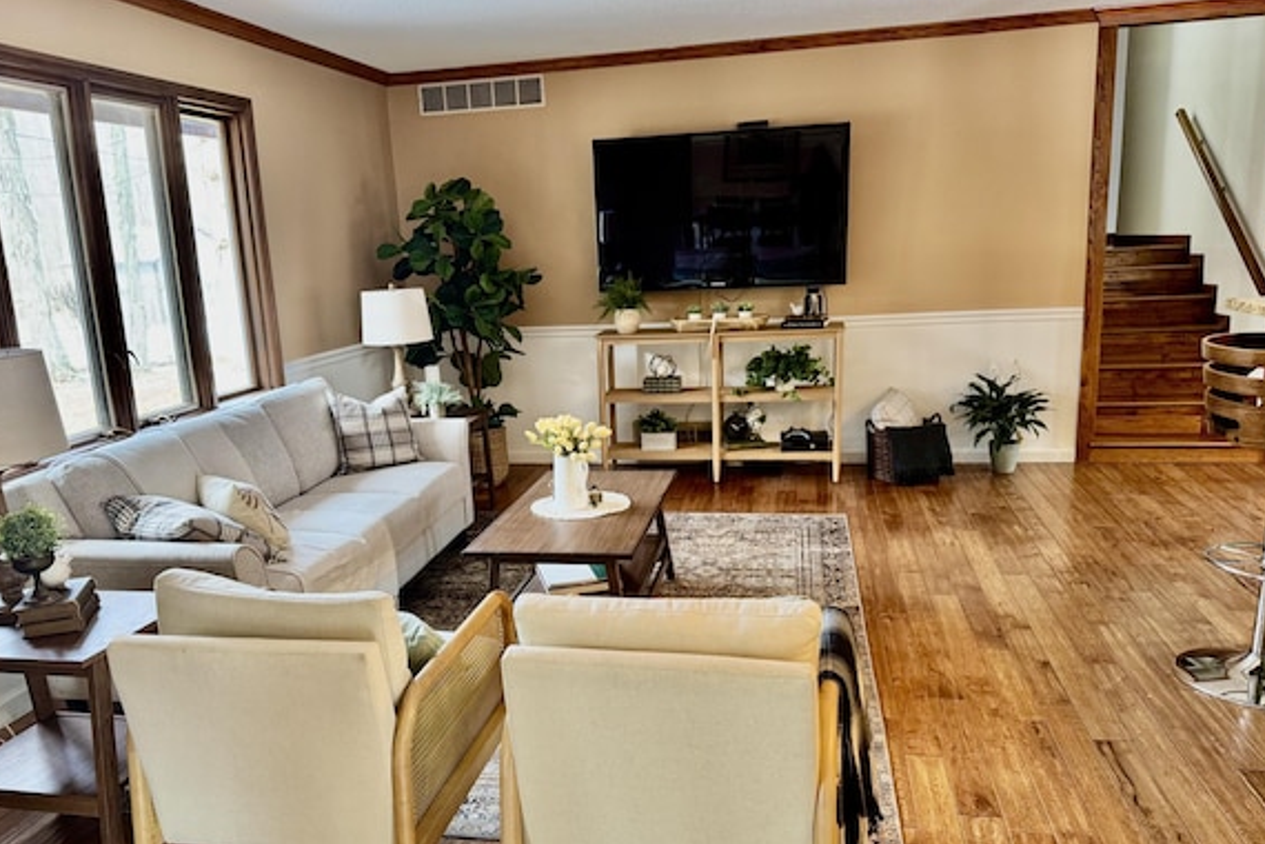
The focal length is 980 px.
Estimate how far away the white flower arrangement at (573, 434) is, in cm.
366.4
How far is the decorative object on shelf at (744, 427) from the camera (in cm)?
593.4
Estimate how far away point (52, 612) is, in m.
2.469
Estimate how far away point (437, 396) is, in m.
5.156
